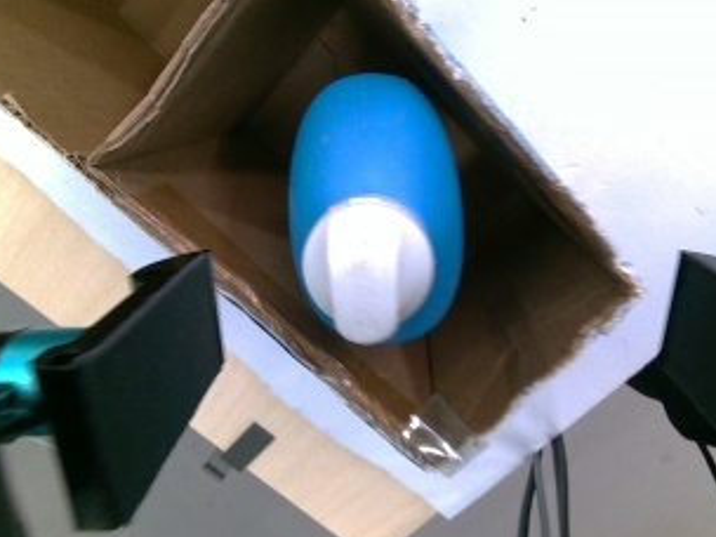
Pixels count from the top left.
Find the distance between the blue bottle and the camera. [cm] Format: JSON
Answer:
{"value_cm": 13.0}
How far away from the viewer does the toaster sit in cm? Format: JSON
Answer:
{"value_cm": null}
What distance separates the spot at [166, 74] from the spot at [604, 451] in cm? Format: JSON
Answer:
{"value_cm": 128.4}
